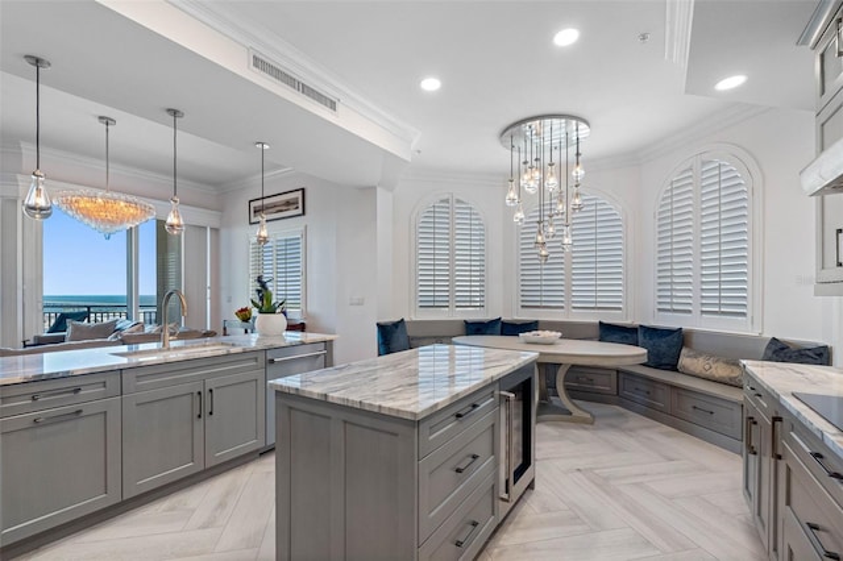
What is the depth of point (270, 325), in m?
3.660
